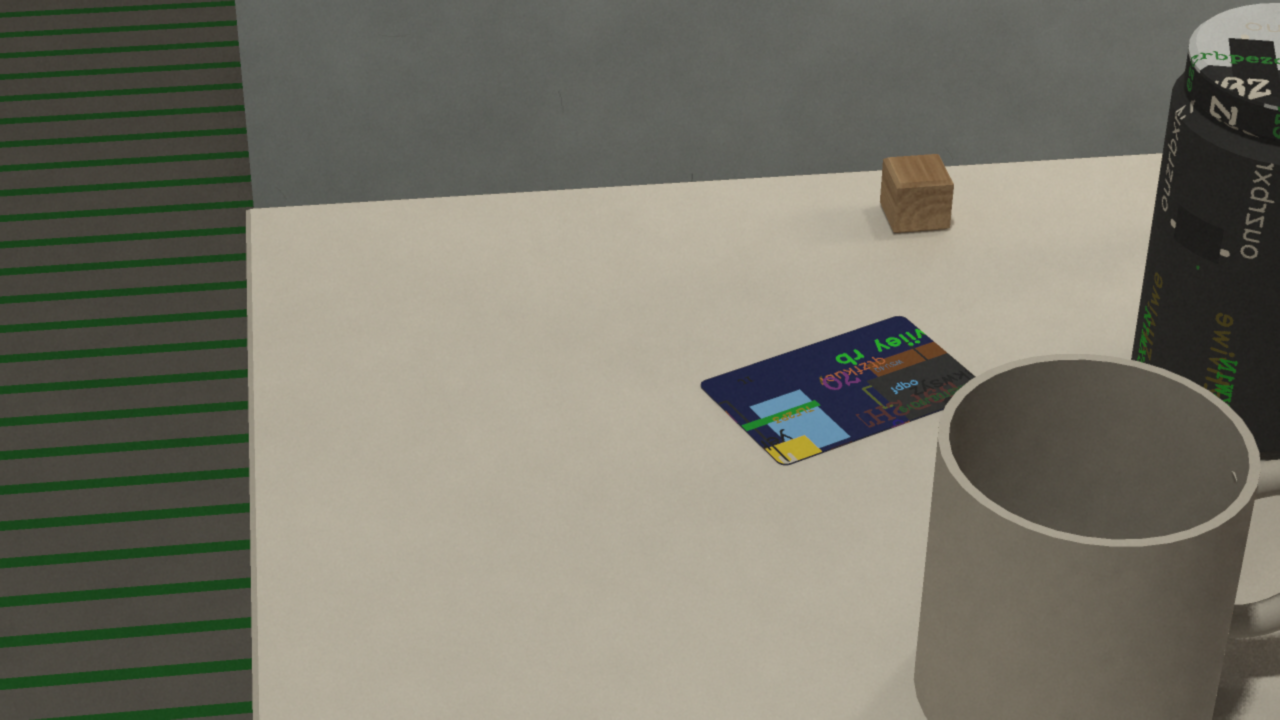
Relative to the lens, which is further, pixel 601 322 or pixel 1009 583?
pixel 601 322

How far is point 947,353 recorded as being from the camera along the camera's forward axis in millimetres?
875

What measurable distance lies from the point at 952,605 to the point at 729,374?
0.627 ft

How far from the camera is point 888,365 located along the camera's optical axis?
86.9 cm

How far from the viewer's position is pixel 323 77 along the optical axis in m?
1.322

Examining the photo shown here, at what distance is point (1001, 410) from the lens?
0.722 m

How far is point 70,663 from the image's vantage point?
1848mm

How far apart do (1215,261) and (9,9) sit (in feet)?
6.970

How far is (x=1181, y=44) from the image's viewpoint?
1.382m

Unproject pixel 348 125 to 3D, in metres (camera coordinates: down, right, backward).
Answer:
(-0.126, -0.157, -1.340)

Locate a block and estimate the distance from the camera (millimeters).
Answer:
(916, 193), 931 millimeters

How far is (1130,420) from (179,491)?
1393 mm

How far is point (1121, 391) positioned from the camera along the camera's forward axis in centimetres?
72.2

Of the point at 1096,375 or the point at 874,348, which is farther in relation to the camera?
the point at 874,348

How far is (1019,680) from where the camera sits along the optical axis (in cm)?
68.4

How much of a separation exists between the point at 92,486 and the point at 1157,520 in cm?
141.6

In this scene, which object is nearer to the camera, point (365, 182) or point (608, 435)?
point (608, 435)

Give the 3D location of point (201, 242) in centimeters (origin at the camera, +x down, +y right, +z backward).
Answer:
(-10.9, -40.8, -232.3)
